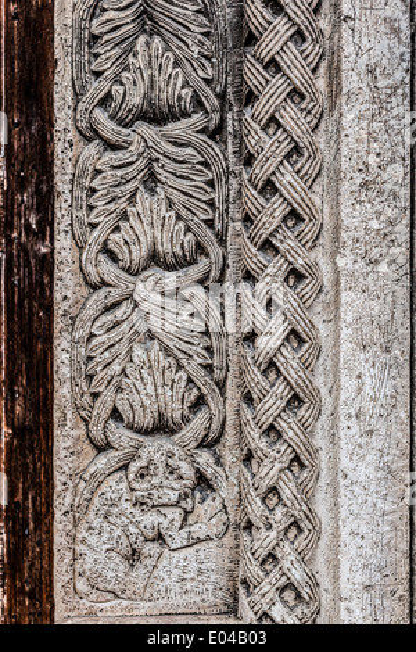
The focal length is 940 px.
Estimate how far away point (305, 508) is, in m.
1.176
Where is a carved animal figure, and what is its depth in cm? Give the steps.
Position in the image: (143, 522)
Endpoints: (79, 594), (193, 464)
Span in the image = √((193 − 79)² + (594 − 464)²) = 173 px
Real span ≈ 22.0 cm
Depth = focal length × real span / span in the image = 940 × 22.0 / 173 = 119.5 cm
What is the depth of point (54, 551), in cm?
120.8
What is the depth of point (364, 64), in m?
1.170
